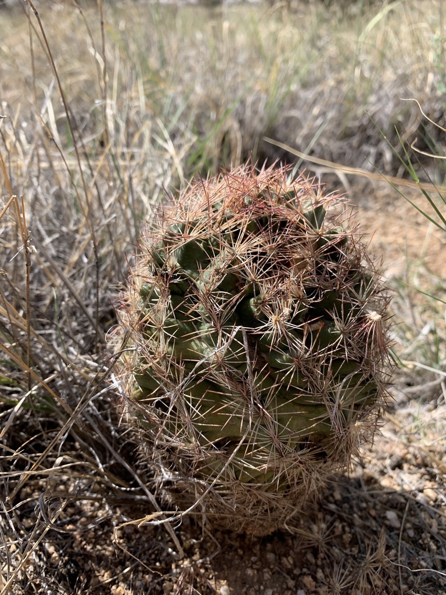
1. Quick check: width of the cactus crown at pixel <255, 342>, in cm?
Roughly 10 centimeters
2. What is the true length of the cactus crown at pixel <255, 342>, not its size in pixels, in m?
Roughly 0.13 meters
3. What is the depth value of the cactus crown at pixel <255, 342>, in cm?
Roughly 29 centimeters
